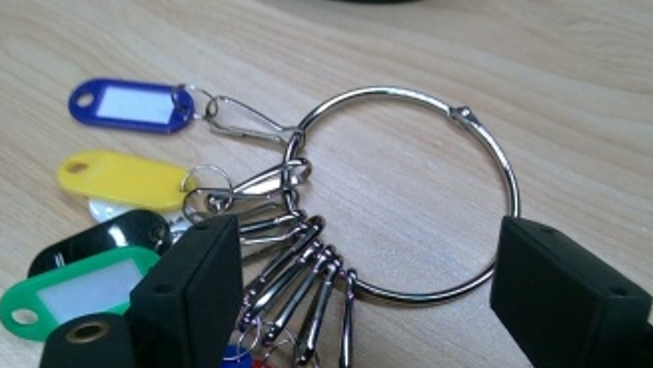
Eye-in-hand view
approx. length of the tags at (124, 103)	4.7 cm
